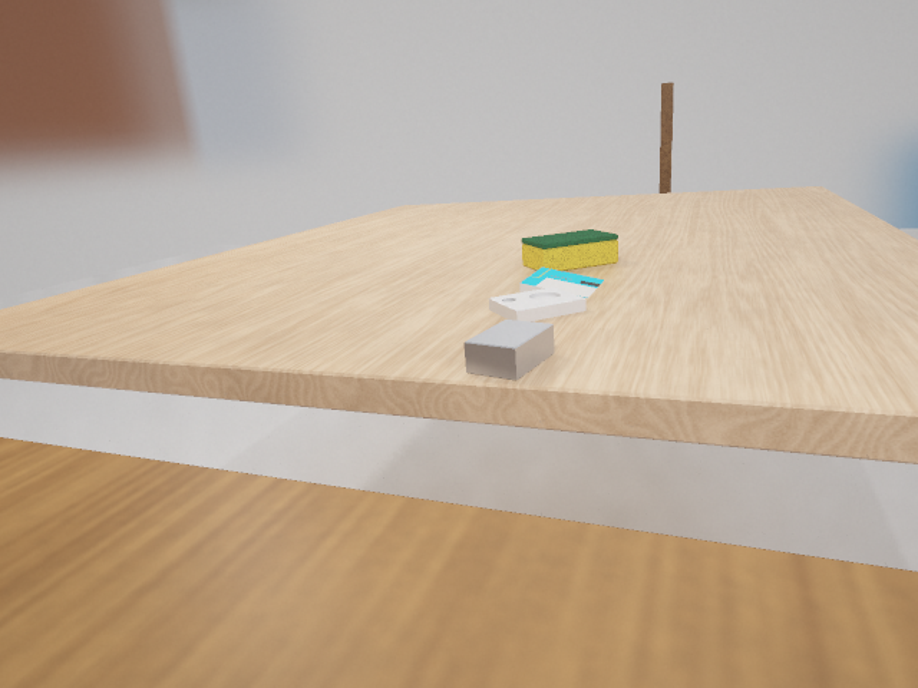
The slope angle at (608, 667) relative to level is 0 degrees.
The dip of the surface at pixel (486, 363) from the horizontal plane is 90 degrees.
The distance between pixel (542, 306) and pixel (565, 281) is 11.7 cm.
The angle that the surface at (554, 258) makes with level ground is 90 degrees.
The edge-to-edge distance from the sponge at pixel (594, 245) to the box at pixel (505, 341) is 26.7 cm.
